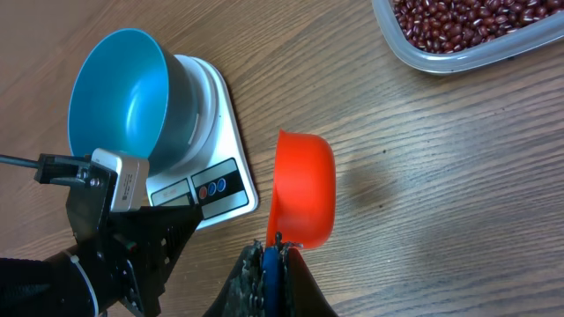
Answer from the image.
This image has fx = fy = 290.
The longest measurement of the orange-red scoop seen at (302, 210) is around 5.3 cm.
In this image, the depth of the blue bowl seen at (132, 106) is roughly 36.9 cm.
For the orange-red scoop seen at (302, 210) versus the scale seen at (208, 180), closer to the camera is the orange-red scoop.
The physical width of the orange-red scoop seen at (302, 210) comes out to 2.9 cm.
